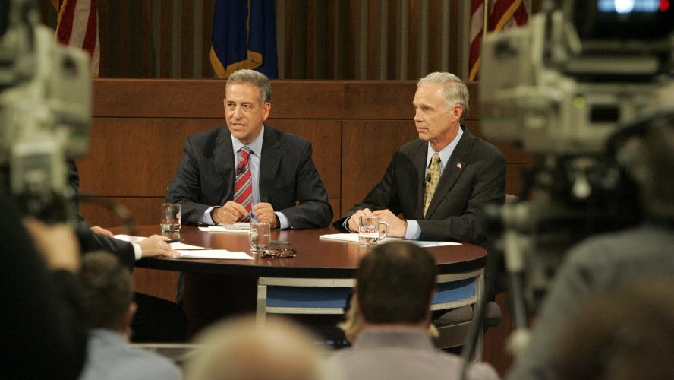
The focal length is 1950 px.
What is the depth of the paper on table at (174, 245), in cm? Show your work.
Opposite edges: (113, 237), (205, 249)
True size ≈ 38.3 cm
Size in the image = √((205 − 113)² + (249 − 237)²) = 93 px
Depth = focal length × true size ÷ size in the image = 1950 × 38.3 ÷ 93 = 803.1 cm
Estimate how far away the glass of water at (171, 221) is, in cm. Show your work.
Opposite edges: (172, 202), (169, 238)
True size ≈ 15.5 cm
Size in the image = √((172 − 169)² + (238 − 202)²) = 36 px
Depth = focal length × true size ÷ size in the image = 1950 × 15.5 ÷ 36 = 839.6 cm
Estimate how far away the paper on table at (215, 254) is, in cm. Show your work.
Opposite edges: (178, 253), (250, 255)
True size ≈ 27.9 cm
Size in the image = √((250 − 178)² + (255 − 253)²) = 72 px
Depth = focal length × true size ÷ size in the image = 1950 × 27.9 ÷ 72 = 755.6 cm
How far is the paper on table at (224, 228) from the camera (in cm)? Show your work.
Opposite edges: (198, 228), (250, 227)
True size ≈ 24.4 cm
Size in the image = √((250 − 198)² + (228 − 227)²) = 52 px
Depth = focal length × true size ÷ size in the image = 1950 × 24.4 ÷ 52 = 915.0 cm
